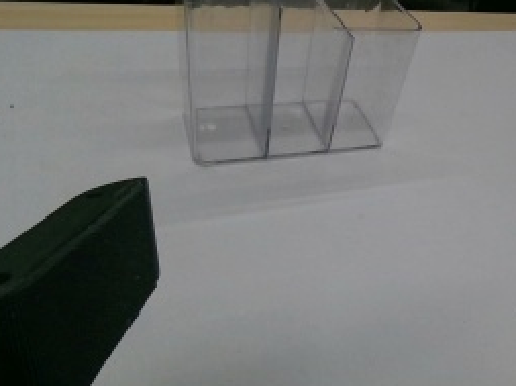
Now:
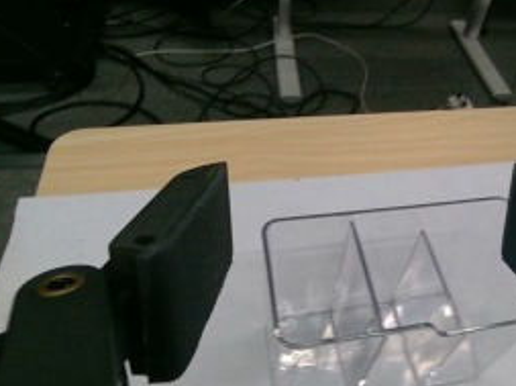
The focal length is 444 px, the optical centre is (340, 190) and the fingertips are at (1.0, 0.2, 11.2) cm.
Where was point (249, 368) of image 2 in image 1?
[169, 138]
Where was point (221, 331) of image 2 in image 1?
[140, 116]
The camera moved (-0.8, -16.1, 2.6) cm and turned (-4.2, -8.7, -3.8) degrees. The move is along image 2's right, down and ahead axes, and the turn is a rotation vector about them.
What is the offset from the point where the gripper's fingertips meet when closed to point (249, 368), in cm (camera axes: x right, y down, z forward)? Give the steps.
In image 1: (169, 138)
Lens distortion: small
Corrected for the turn = (169, 138) rotated by (4.2, 8.7, 3.8) degrees = (246, 99)
Parallax in y = 99 - 368 = -269 px
Pixels from centre = 99 - 190 = -91 px
Depth = (focal length * move down - pixels from centre * move ahead) / parallax = (444 * (-16.1) - (-91) * 2.6) / (-269) = (-7148.4 - (-236.6)) / (-269) = -6911.8 / (-269) = 25.7 cm
Right of the camera = (x - centre x) * depth / focal length = (249 - 340) * 25.7 / 444 = -5.3 cm
Down from the camera = (y - centre y) * depth / focal length = (368 - 190) * 25.7 / 444 = 10.3 cm
From the fingertips = (right, down, depth) - fingertips = (-5.3, 10.3, 25.7) - (1.0, 0.2, 11.2) = (-6.3, 10.1, 14.5) cm
Between the fingers? no
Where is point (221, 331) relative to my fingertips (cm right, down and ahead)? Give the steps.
In image 1: (140, 116)
Lens distortion: small
Corrected for the turn = (140, 116) rotated by (4.2, 8.7, 3.8) degrees = (220, 76)
Parallax in y = 76 - 331 = -255 px
Pixels from centre = 76 - 190 = -114 px
Depth = (focal length * move down - pixels from centre * move ahead) / parallax = (444 * (-16.1) - (-114) * 2.6) / (-255) = (-7148.4 - (-296.4)) / (-255) = -6852 / (-255) = 26.9 cm
Right of the camera = (x - centre x) * depth / focal length = (221 - 340) * 26.9 / 444 = -7.2 cm
Down from the camera = (y - centre y) * depth / focal length = (331 - 190) * 26.9 / 444 = 8.5 cm
From the fingertips = (right, down, depth) - fingertips = (-7.2, 8.5, 26.9) - (1.0, 0.2, 11.2) = (-8.2, 8.3, 15.7) cm
Between the fingers? no
